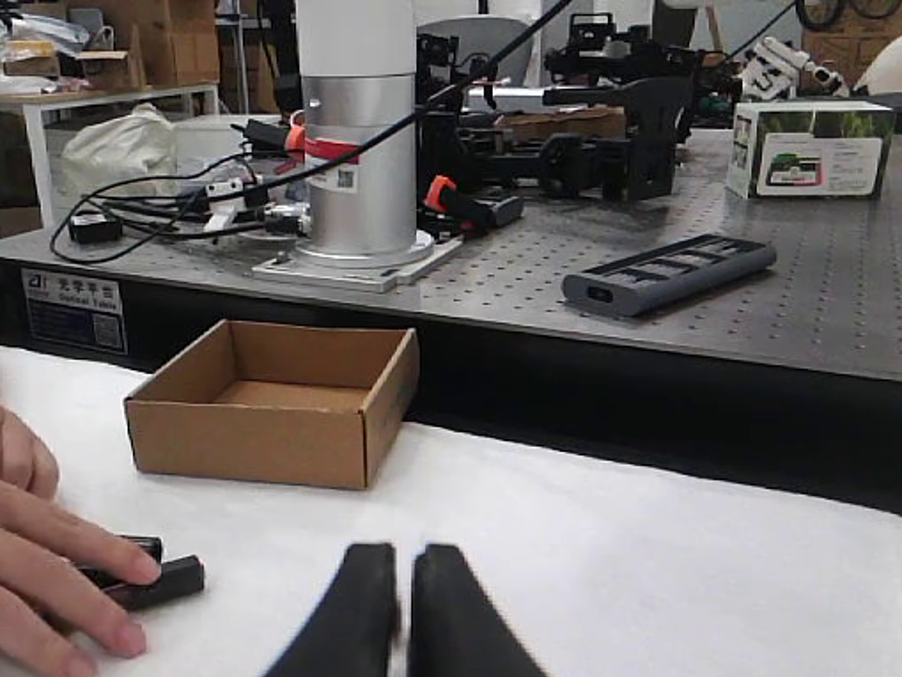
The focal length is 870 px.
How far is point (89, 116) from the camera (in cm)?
311.0
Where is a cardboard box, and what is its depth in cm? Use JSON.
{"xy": [798, 149], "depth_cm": 88.2}
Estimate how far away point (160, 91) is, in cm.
325.7
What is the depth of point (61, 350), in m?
0.771
